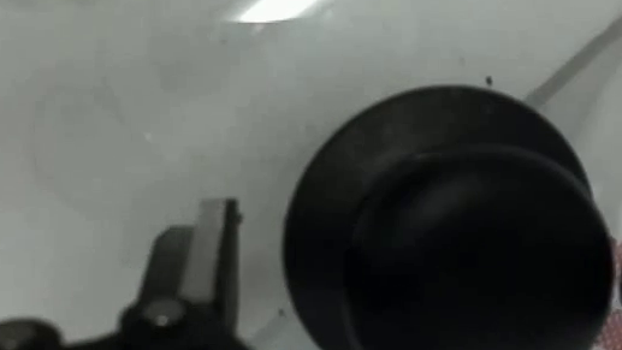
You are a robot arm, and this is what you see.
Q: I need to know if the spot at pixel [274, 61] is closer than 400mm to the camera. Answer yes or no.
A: Yes.
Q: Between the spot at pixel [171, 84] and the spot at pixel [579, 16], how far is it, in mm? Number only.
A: 95
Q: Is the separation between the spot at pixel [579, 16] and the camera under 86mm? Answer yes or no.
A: No.
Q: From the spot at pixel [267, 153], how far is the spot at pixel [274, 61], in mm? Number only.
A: 21
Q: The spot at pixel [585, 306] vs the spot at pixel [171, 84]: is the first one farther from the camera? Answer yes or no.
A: No.
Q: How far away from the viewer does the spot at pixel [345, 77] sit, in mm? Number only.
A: 200
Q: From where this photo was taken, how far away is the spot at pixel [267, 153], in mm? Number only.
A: 201
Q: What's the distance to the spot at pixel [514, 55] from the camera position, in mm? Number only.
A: 205
